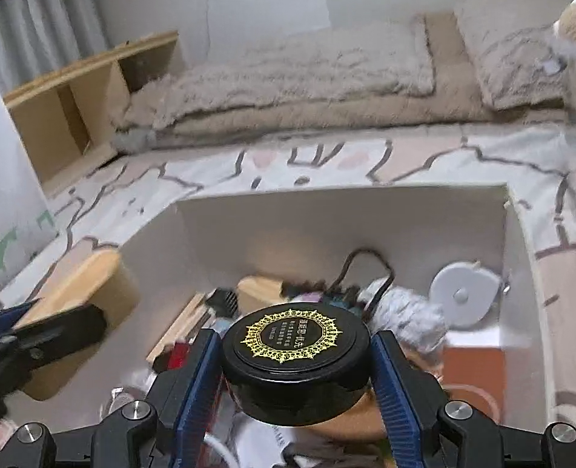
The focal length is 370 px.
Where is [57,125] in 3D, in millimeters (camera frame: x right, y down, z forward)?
(-757, -359, 1020)

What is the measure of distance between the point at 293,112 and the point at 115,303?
2.212 ft

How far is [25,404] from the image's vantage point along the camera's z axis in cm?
19.9

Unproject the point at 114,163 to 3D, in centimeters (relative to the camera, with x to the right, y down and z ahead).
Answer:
(-46.0, -18.8, 90.5)

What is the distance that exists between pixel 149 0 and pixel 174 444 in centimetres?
148.7

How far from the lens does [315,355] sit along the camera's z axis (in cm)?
10.5

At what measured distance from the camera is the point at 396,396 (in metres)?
0.085

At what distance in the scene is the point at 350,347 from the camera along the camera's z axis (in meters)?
0.107

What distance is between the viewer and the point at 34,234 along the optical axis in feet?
1.847

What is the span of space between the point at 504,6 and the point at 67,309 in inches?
38.84

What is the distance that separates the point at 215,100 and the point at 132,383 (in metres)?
0.671

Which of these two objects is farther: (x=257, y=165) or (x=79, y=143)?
(x=79, y=143)

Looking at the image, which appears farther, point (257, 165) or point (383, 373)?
point (257, 165)

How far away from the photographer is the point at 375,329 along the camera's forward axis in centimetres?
26.6

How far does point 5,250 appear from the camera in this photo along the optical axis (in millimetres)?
497

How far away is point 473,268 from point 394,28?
79.0 cm

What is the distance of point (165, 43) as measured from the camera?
114.9cm

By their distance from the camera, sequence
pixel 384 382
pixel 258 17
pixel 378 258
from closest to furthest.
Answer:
pixel 384 382, pixel 378 258, pixel 258 17

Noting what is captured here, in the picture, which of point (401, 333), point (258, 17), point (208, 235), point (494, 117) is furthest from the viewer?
point (258, 17)

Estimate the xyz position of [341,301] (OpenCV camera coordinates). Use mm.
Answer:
(33, 42, 229)

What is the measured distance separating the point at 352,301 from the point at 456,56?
788 millimetres

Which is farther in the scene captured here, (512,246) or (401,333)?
(401,333)

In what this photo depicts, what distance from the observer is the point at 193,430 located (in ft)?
0.267
